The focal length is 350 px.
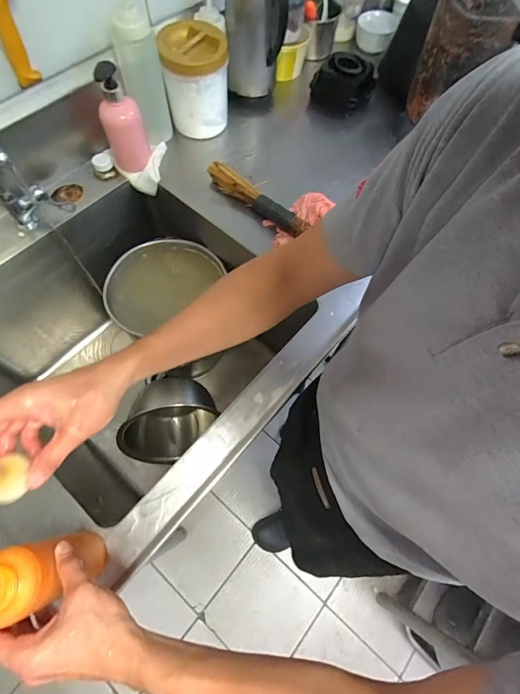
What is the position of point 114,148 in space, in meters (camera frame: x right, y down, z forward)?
(-0.300, -0.408, 0.730)

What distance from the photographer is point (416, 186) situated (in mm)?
280

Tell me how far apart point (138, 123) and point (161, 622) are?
1.411m

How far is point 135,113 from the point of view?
0.695m

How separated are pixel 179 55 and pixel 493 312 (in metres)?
0.789

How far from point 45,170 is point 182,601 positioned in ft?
4.308

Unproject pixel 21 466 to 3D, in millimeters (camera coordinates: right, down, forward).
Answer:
(-227, 114, 337)

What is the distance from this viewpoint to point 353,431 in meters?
0.402

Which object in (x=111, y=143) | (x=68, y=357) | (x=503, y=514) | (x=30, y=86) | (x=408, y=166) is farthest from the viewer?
(x=68, y=357)

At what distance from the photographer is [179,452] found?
857 millimetres

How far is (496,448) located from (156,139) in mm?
874

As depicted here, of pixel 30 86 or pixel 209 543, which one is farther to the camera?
pixel 209 543

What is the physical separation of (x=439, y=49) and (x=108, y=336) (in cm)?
102.1

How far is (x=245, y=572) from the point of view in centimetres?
124.7

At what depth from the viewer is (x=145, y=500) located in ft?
1.705

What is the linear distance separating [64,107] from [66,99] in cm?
1.8

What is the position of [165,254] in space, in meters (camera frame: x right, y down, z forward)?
(-0.219, -0.215, 0.822)

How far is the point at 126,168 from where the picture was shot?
2.550 feet

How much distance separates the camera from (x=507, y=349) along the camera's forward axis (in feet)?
0.701

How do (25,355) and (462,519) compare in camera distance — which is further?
(25,355)

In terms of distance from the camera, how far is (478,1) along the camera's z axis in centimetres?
70.3

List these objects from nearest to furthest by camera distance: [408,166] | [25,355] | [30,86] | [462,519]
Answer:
[462,519]
[408,166]
[30,86]
[25,355]

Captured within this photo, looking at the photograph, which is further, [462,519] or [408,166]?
[408,166]
